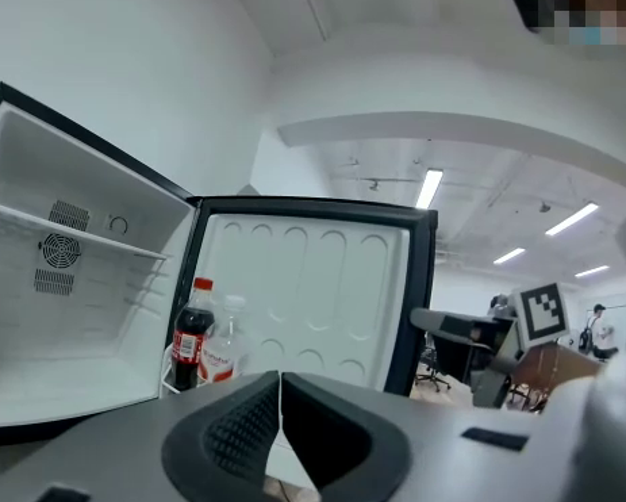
So how far away from us is the point at x=330, y=92 in this picture?
Answer: Roughly 1.24 m.
i need the depth for the point at x=273, y=160
Answer: Roughly 1.31 m.
Measured from the camera, is the point at x=391, y=187 farther than the point at x=331, y=274? (Y/N)
Answer: Y.
From this vantage point, how far off is the point at x=325, y=95?
Answer: Roughly 1.25 m.
Identify whichever of the point at x=395, y=144 and the point at x=181, y=144 lies farther from the camera.
Answer: The point at x=395, y=144.
